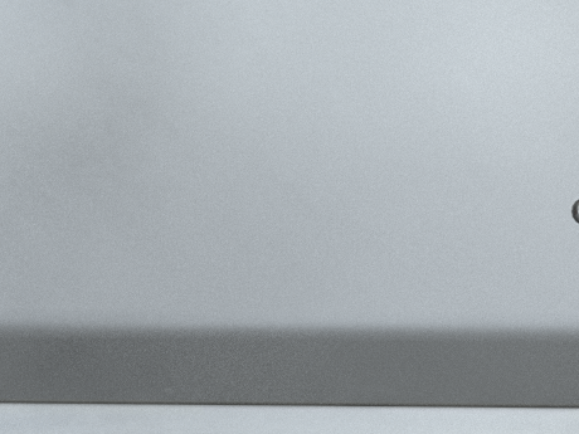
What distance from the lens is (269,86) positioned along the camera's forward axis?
1.11ft

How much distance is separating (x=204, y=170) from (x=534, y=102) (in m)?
0.10

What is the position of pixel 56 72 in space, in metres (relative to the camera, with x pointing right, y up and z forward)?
(-0.07, 0.04, 0.34)

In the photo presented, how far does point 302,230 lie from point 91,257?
6cm

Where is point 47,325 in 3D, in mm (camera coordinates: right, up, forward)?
(-73, -32, 338)

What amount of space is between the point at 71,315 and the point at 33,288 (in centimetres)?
1

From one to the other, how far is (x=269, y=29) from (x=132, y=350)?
0.35 ft

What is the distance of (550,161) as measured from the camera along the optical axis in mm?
338

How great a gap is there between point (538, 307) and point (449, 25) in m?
0.09

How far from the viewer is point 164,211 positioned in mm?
339

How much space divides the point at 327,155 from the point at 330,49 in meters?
0.03

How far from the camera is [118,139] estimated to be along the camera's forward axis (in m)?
0.34

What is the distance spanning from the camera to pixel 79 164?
1.11 feet

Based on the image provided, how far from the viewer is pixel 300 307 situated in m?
0.34

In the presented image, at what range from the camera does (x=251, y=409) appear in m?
0.35

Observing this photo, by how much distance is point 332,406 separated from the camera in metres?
0.35

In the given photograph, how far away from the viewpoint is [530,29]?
339 millimetres

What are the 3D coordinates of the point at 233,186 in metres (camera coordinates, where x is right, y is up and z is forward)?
(-0.02, 0.01, 0.34)
